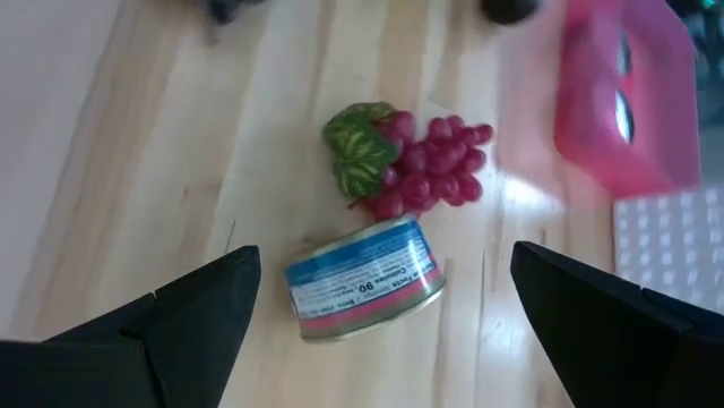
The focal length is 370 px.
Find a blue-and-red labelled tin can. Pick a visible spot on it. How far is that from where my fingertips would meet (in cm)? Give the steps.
Where the fingertips would meet: at (395, 263), depth ≈ 10.9 cm
Blue-and-red labelled tin can: at (370, 278), depth ≈ 16.4 cm
Ahead = object depth − fingertip depth = 16.4 − 10.9 = 5.5 cm
Right of the fingertips ≈ -0.6 cm
Down from the fingertips ≈ 1.6 cm
Straight-line distance = √(ahead² + right² + down²) = √(5.5² + (-0.6)² + 1.6²) = 5.8 cm
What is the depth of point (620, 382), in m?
0.070
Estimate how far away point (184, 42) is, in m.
0.219
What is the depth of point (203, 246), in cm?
20.7
